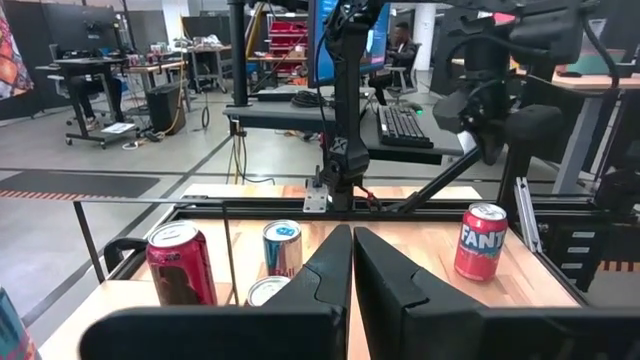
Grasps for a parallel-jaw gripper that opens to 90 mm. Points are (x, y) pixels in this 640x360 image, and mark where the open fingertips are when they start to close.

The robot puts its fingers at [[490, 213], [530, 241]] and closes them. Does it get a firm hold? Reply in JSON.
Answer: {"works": false, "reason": "slips"}

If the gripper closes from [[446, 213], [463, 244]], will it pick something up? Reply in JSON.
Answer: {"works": false, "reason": "misses"}

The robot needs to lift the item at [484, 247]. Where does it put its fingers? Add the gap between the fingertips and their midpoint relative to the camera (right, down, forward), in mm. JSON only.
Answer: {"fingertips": [[455, 221], [512, 236]], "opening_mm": 84, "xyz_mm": [257, 74, 515]}

